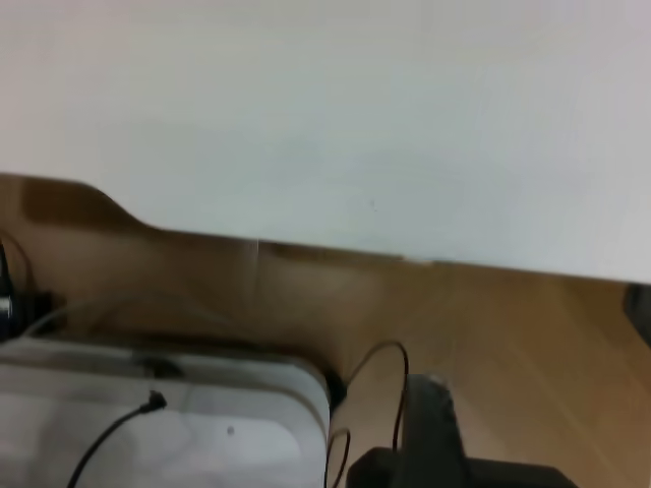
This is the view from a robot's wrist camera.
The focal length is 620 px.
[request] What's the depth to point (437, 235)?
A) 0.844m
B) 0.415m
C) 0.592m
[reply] B
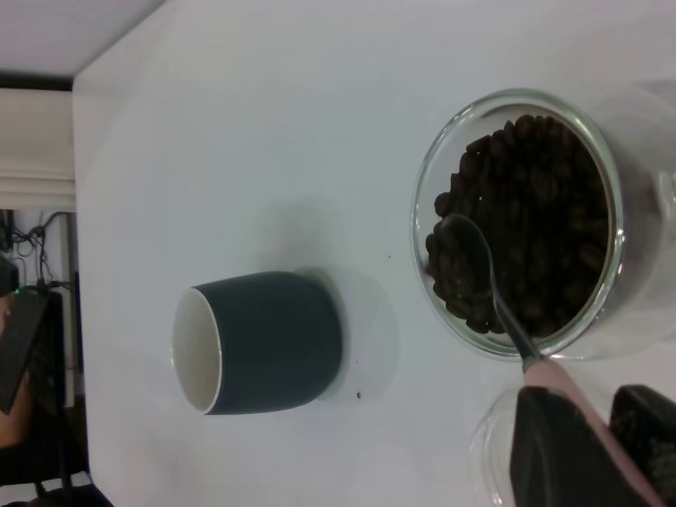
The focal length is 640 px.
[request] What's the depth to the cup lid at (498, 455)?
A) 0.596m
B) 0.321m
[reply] B
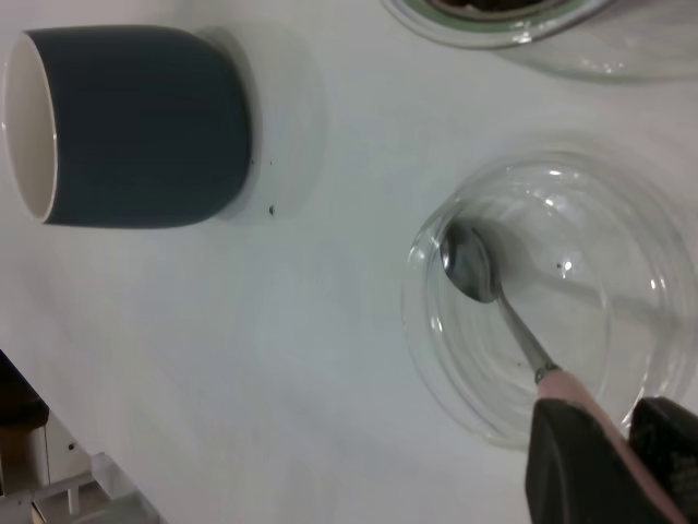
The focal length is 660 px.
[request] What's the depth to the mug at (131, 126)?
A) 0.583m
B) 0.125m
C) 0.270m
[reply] C
